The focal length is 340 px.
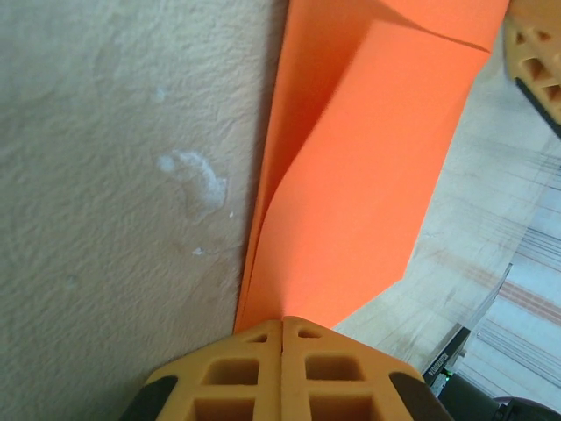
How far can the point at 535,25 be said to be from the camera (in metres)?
0.11

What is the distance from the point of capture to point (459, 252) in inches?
8.89

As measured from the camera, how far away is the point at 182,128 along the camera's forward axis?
0.05 meters

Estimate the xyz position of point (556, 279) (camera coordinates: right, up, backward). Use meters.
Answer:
(0.448, -0.114, -0.542)

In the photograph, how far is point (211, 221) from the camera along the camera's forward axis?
61 mm

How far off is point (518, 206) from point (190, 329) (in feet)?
1.23

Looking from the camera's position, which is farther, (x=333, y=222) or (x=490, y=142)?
(x=490, y=142)

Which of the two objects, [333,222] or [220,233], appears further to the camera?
[333,222]

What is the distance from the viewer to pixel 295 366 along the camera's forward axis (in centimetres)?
6.6

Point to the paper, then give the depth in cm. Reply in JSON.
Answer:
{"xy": [369, 158], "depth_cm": 9.0}

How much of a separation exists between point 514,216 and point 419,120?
0.31m

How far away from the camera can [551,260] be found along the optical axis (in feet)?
1.77

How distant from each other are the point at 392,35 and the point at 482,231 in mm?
226

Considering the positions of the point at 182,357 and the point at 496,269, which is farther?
the point at 496,269

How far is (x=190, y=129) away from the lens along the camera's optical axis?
0.05 meters

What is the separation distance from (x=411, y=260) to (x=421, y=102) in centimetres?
8.3

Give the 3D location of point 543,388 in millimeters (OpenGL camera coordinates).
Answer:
(466, -315, -594)

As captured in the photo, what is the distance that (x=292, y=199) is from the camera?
74 mm
